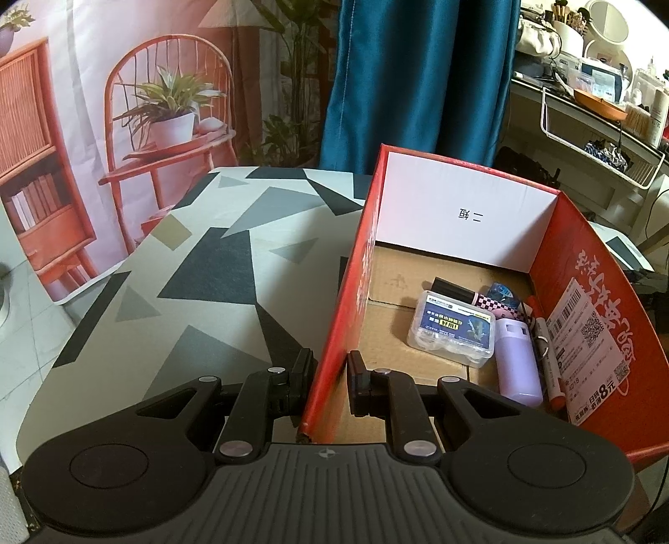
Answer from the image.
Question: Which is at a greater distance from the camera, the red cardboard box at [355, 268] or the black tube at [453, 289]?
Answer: The black tube

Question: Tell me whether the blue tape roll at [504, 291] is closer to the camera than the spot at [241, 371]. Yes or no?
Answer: No

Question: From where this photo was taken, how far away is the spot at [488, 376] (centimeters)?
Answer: ~24.5 centimeters

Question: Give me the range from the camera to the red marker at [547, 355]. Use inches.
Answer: ~9.6 inches

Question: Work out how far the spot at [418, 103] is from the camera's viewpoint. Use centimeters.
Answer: ~45.8 centimeters

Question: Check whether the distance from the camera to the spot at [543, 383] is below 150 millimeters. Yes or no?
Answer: No

